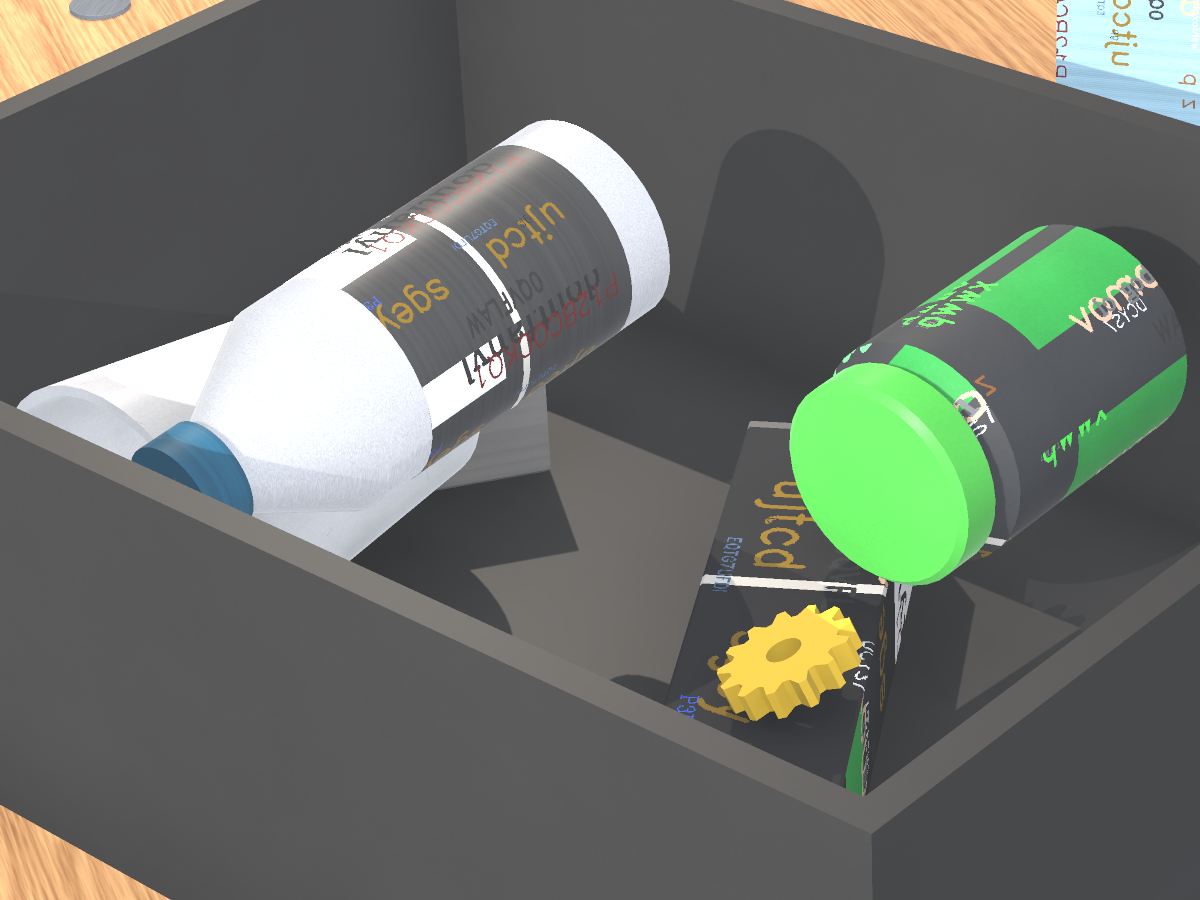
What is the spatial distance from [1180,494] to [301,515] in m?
0.248

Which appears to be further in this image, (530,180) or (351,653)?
(530,180)

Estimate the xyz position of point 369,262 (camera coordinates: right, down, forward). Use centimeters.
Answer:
(-5.8, -4.7, 92.9)

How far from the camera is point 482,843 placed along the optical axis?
2.667 feet

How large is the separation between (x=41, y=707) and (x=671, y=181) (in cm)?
29.5

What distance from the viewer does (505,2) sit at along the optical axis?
3.726 ft

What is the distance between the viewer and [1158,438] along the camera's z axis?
3.374 ft

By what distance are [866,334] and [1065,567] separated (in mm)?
109

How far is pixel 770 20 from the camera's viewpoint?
106.3 cm

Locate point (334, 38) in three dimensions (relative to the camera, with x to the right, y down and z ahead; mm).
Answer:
(-80, -123, 1115)

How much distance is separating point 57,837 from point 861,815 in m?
0.283

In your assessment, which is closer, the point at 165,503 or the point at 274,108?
the point at 165,503

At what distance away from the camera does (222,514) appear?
2.747 feet

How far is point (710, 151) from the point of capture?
110.2 centimetres

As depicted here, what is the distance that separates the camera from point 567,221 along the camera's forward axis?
0.950m

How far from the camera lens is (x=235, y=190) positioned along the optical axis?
1103 mm

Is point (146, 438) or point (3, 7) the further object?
point (3, 7)
